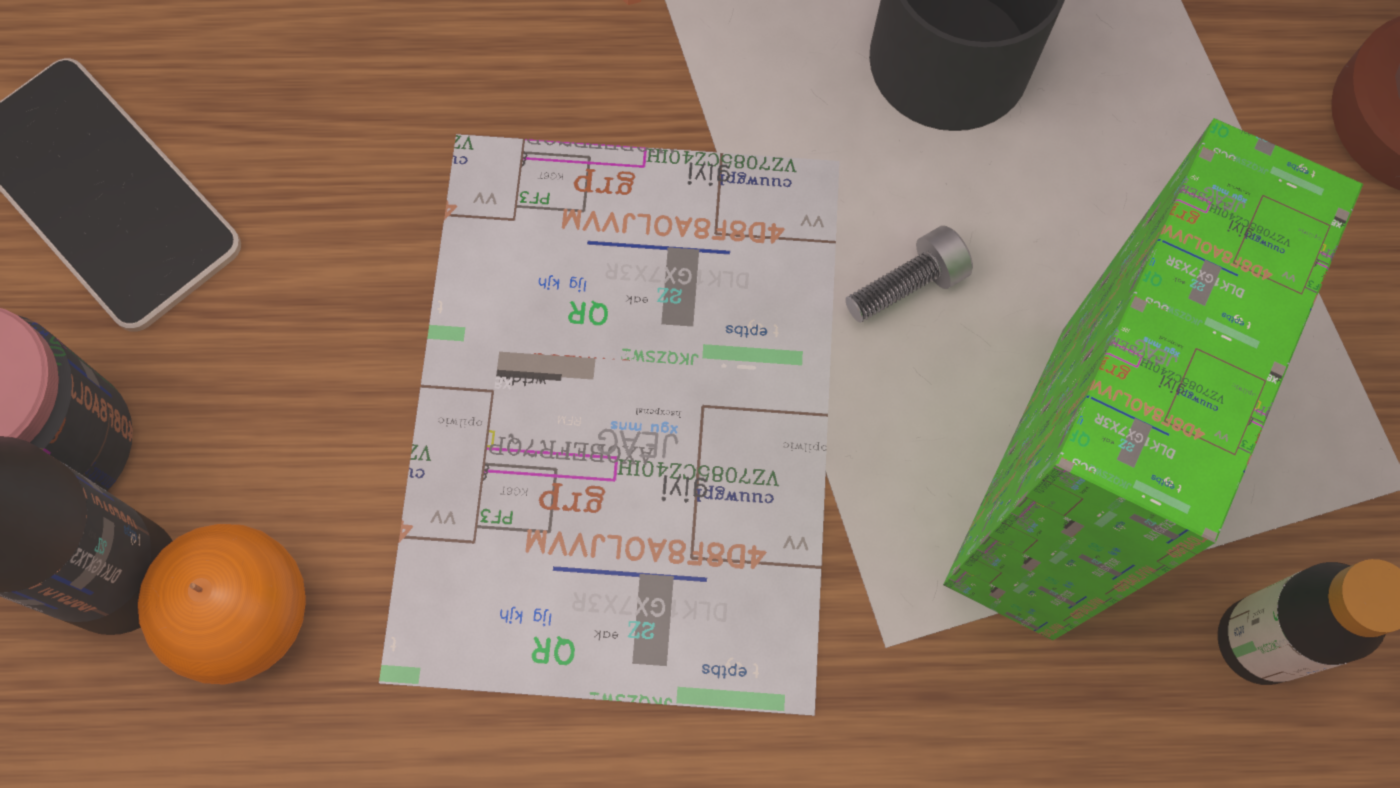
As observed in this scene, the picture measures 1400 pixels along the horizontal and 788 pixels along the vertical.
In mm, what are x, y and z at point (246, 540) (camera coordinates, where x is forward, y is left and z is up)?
(648, 207, -67)

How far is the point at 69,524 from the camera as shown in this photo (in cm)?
57.5

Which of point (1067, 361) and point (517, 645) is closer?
point (1067, 361)

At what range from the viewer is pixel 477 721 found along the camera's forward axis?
679mm

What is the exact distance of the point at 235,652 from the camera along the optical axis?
0.633 meters

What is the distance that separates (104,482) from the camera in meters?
0.699

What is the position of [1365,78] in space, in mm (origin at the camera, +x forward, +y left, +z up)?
(755, -354, 168)

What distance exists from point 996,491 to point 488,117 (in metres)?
0.344

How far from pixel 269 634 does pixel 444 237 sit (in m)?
0.232

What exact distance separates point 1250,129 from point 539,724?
0.499m

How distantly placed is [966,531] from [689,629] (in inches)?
5.79

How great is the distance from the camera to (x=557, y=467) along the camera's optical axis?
28.24 inches

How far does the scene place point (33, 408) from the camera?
0.621m

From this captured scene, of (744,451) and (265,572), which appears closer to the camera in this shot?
(265,572)

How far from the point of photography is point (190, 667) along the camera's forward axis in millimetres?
635

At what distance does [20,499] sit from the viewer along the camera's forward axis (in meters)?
0.548

